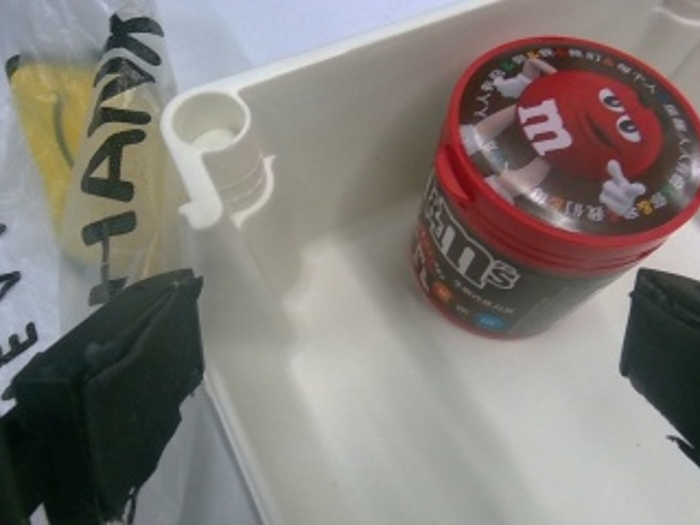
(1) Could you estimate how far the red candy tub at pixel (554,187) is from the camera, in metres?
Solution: 0.103 metres
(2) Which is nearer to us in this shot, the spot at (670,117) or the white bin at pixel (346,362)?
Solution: The spot at (670,117)
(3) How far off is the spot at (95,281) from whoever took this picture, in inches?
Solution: 5.7 inches
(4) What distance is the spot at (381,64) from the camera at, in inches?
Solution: 4.8 inches
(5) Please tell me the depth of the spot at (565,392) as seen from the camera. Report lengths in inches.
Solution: 6.2 inches
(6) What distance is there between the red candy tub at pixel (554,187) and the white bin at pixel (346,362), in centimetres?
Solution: 8.9 centimetres
